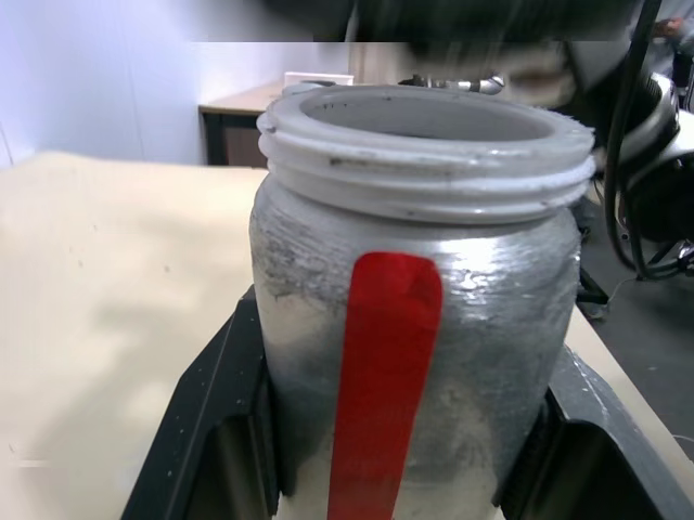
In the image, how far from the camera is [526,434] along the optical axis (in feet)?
0.203

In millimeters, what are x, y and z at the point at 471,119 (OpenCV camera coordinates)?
(21, -24, 72)

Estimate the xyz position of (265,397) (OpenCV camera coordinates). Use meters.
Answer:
(-0.012, 0.020, 0.062)

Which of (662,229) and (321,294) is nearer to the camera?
(321,294)

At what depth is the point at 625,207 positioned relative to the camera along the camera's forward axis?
27.0cm

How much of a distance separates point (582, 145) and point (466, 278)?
2.3 cm

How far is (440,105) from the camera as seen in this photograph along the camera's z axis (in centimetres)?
7.3

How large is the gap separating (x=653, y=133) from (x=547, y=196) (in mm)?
251

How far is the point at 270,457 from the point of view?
6.4cm

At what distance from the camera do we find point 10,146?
2.160 ft

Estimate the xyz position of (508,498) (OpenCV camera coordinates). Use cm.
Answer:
(2.5, 3.7, 6.6)

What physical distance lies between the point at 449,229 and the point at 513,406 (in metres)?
0.026

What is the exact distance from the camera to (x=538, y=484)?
0.205ft

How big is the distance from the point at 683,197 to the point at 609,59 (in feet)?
0.364

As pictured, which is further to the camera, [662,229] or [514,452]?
[662,229]

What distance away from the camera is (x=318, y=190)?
2.12 inches

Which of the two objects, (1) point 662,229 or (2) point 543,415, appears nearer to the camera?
(2) point 543,415

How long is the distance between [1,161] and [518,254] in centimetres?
82.6

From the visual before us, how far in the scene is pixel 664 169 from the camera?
254 millimetres

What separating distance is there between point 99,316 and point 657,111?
41.2cm

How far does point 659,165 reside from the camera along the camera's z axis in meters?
0.254
